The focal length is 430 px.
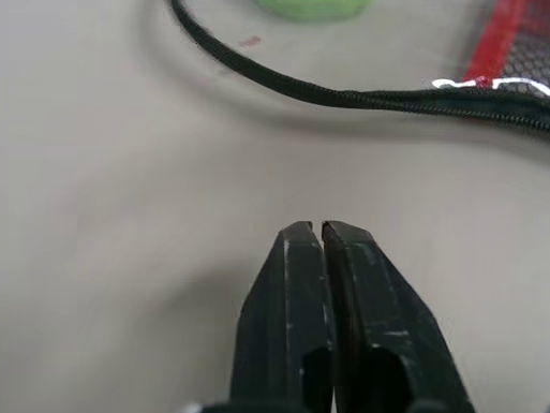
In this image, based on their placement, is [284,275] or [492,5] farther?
[492,5]

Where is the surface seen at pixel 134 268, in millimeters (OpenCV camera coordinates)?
(-42, 19, 127)

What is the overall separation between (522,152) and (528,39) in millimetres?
54

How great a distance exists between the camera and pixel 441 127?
0.498 feet

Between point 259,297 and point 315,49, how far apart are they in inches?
5.25

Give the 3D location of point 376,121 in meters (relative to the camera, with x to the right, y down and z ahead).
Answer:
(0.037, -0.031, 0.154)

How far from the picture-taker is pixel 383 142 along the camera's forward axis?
0.149 meters

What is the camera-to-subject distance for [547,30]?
166 millimetres

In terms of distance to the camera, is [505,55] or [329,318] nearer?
[329,318]

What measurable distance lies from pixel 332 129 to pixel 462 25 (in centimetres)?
8.2

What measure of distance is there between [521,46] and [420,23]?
42 mm

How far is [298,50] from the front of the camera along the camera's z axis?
0.176 m

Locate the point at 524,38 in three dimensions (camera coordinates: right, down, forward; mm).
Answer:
(100, -67, 165)

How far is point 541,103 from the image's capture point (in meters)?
0.145

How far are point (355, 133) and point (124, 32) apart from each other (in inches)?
4.56

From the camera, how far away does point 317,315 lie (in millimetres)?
65

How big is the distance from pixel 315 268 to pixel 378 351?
0.017m

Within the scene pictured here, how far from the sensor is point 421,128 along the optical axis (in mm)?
152

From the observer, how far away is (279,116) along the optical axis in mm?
158

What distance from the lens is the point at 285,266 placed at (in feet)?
0.243
